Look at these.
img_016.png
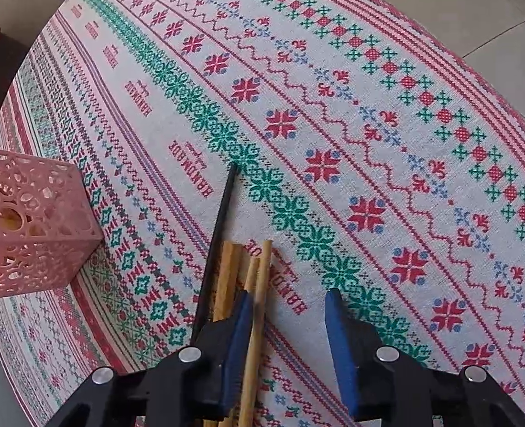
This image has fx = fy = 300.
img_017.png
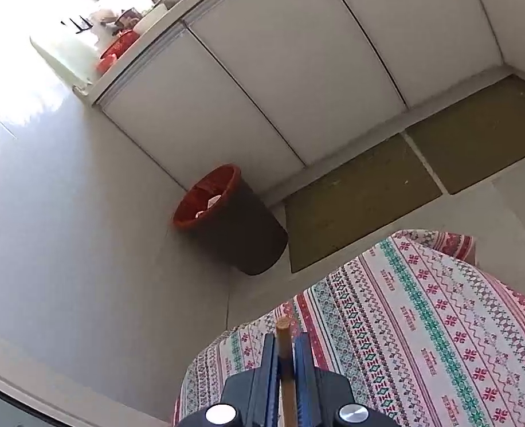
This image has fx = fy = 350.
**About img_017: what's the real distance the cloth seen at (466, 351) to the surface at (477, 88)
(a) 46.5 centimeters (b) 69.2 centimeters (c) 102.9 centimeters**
(c)

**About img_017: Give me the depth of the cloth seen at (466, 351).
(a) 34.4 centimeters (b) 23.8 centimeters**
(a)

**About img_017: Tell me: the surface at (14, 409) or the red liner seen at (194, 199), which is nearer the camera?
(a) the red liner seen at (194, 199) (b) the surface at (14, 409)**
(b)

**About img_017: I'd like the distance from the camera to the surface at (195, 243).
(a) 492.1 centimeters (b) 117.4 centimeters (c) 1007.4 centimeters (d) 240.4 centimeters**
(b)

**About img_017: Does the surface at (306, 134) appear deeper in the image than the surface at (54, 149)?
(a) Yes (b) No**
(a)

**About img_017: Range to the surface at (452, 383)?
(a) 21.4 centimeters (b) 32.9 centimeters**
(b)

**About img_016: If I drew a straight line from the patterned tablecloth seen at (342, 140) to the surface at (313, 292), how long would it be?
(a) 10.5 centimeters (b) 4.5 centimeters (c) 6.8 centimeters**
(c)

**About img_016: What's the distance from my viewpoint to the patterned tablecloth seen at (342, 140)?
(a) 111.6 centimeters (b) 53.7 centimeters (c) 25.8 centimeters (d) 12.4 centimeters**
(d)

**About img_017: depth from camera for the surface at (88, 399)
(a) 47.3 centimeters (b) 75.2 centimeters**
(a)

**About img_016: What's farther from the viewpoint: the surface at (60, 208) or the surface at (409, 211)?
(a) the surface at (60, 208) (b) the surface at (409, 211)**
(a)

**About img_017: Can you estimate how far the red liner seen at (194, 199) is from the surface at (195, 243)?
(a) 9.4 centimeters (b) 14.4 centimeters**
(b)

